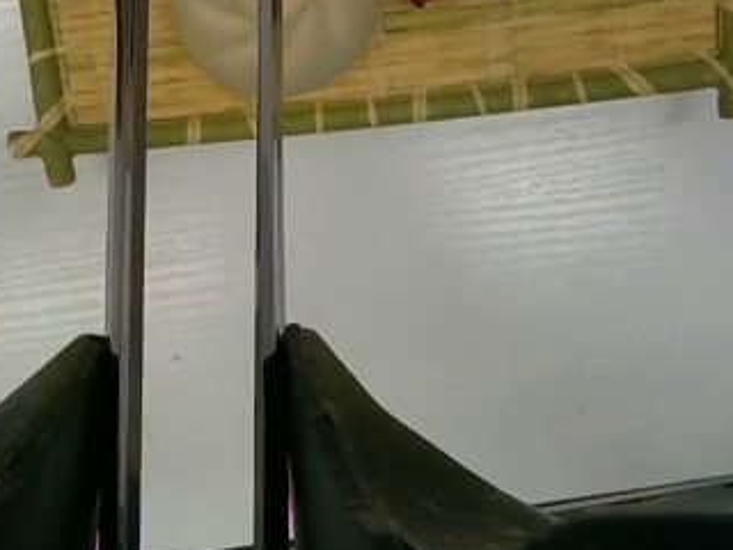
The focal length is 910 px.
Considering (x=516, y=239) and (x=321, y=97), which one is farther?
(x=516, y=239)

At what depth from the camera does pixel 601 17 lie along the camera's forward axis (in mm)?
275

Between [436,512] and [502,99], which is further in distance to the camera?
[502,99]

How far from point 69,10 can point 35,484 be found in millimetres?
208

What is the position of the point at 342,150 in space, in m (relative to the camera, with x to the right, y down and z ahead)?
(-0.008, -0.040, 0.293)

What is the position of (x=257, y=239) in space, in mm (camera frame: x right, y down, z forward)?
(-36, -12, 297)

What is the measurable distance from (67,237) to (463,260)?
0.133 m

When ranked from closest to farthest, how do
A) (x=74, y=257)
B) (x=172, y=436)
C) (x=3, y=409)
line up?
1. (x=3, y=409)
2. (x=74, y=257)
3. (x=172, y=436)

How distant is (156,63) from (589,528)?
25.5cm

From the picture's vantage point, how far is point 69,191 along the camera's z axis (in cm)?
29.2

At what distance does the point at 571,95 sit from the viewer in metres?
0.278

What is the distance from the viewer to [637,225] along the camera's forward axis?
30.8 cm

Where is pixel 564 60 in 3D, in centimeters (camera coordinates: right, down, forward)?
(5.8, -6.4, 27.8)

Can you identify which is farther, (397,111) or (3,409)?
(397,111)

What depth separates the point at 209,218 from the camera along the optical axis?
0.298m

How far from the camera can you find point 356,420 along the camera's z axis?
0.105 meters

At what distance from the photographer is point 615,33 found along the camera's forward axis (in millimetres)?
275

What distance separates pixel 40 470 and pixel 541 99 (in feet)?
0.715

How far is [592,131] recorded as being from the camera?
29.7cm

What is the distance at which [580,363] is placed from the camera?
323 millimetres

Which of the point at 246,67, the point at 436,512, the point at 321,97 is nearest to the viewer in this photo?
the point at 436,512

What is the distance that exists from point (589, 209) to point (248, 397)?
0.131 meters

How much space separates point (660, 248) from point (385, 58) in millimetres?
111
